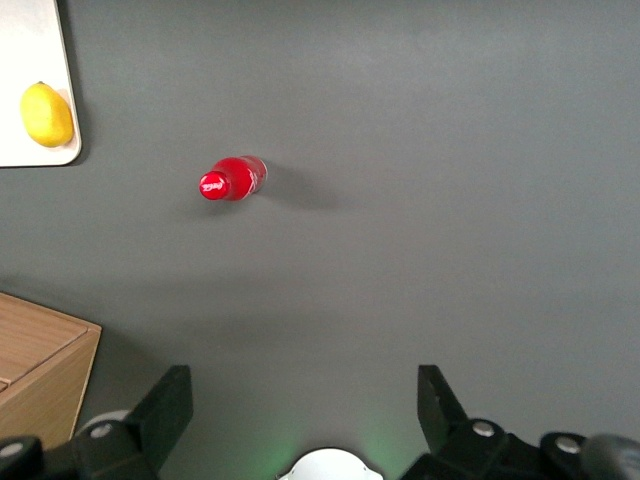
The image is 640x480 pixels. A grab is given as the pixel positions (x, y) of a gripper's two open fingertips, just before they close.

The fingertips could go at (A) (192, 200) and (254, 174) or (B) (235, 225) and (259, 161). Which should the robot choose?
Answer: A

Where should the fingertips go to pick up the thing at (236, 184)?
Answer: [[200, 156], [250, 205]]

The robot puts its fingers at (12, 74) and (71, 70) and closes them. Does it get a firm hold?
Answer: No

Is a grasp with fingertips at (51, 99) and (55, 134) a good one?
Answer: No

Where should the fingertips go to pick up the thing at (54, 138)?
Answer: [[49, 82], [58, 150]]

